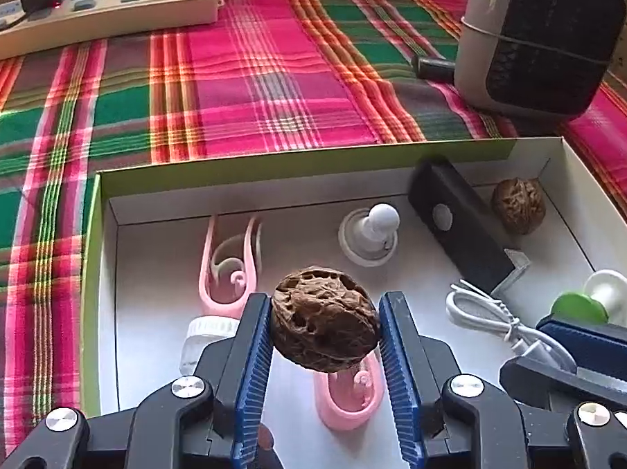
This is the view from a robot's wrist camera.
### Does the walnut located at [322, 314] have a width above 1cm?
a) Yes
b) No
a

### With respect to the picture, does the pink clip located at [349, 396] head down or up to reach the walnut?
a) up
b) down
a

